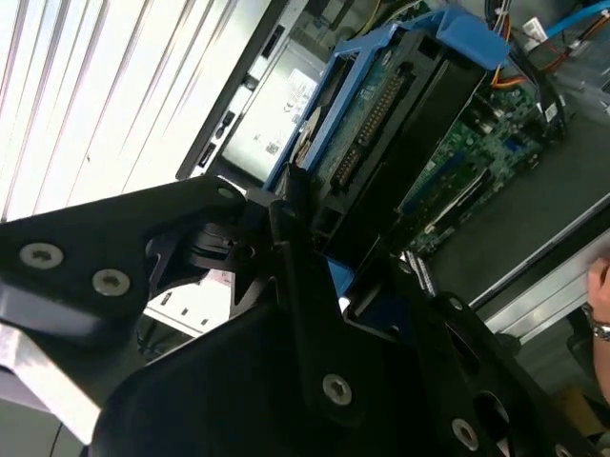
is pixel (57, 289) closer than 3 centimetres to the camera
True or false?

False.

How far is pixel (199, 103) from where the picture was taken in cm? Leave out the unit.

31.0

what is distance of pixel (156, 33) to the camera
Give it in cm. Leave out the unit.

44.2

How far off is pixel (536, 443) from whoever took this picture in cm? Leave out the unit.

7.9

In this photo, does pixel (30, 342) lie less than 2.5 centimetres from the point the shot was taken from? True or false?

False.

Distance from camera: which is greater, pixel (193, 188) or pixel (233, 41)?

pixel (233, 41)

